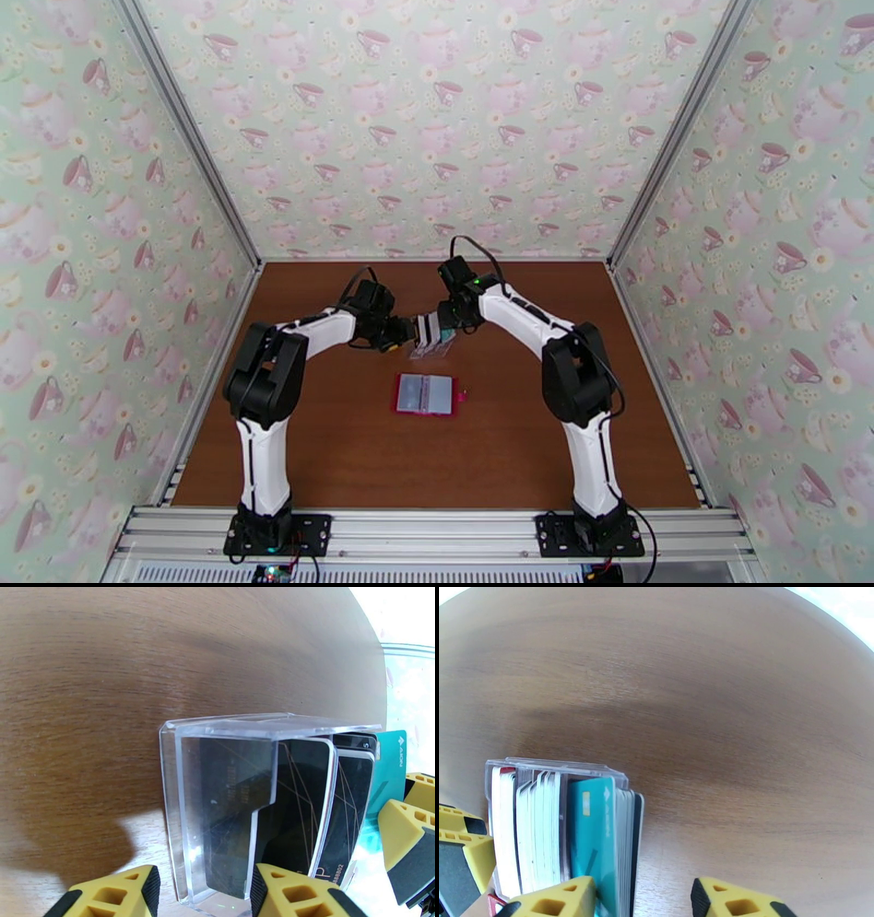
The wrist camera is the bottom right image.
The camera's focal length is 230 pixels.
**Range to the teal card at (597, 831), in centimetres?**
9.2 centimetres

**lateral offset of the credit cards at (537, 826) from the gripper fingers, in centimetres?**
left: 5.8 centimetres

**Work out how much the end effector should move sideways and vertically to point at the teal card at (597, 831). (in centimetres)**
left: 2.6 centimetres, up: 1.8 centimetres

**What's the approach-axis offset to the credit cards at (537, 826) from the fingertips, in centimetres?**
1.6 centimetres

